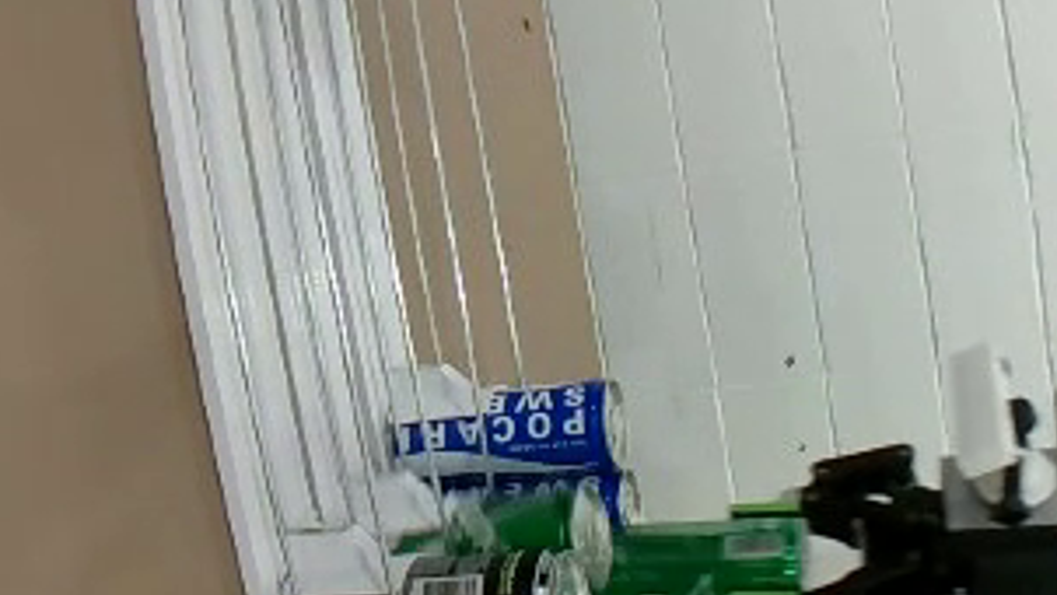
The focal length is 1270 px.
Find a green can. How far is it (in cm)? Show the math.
Position in the image: (733, 572)
Endpoints: (614, 570), (799, 570)
Span in the image = 799 - 614 = 185 px
Actual span ≈ 9.7 cm
Depth = focal length × actual span / span in the image = 1270 × 9.7 / 185 = 66.6 cm
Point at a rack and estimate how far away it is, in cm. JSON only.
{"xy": [330, 190], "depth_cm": 69.0}
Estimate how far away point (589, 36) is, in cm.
209.1
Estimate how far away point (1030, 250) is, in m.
2.01
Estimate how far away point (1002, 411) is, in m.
0.58
